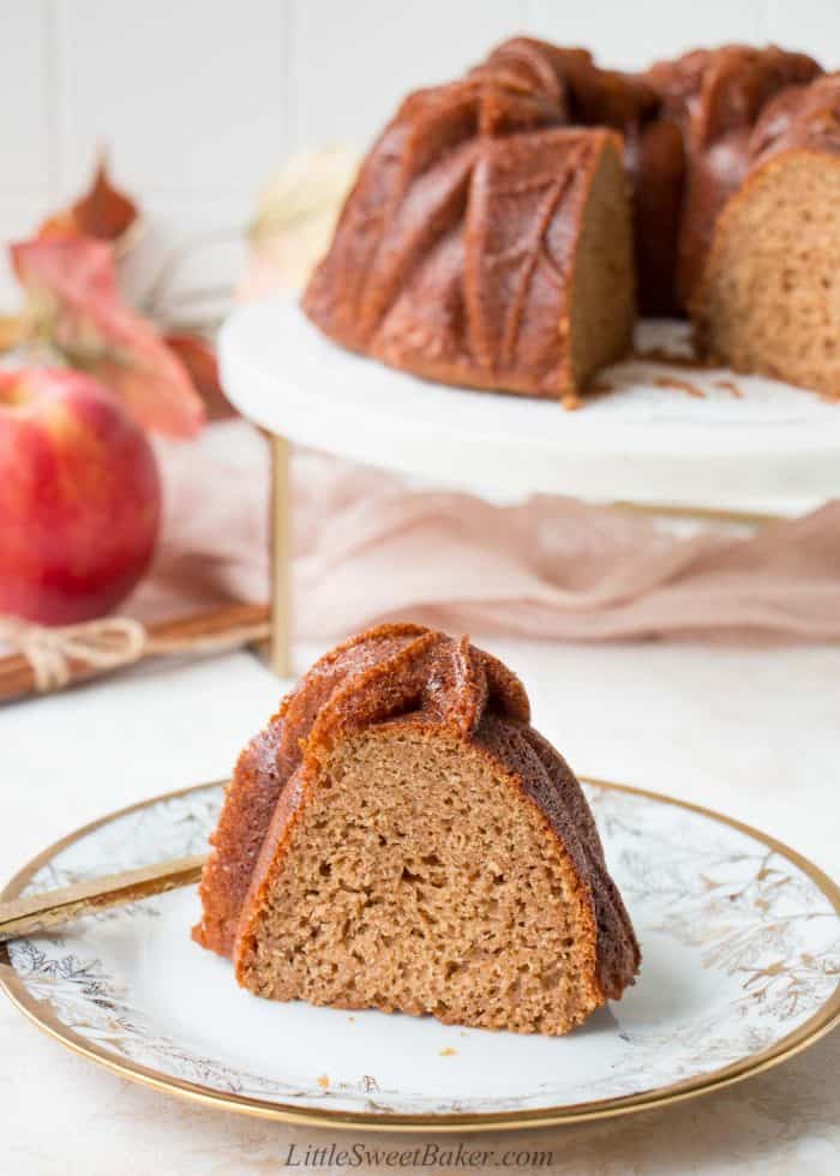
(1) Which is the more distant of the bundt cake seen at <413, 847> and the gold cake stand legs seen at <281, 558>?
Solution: the gold cake stand legs
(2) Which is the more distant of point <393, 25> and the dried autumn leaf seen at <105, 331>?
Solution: point <393, 25>
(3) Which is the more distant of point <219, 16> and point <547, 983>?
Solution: point <219, 16>
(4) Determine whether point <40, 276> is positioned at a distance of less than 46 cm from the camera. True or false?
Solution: false
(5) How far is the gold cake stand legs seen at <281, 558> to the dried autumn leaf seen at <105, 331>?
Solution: 15.1 cm or so.
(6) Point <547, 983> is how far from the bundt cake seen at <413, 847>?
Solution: The distance is about 4.1 cm.
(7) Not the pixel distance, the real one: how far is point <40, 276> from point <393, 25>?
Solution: Around 23.3 cm.
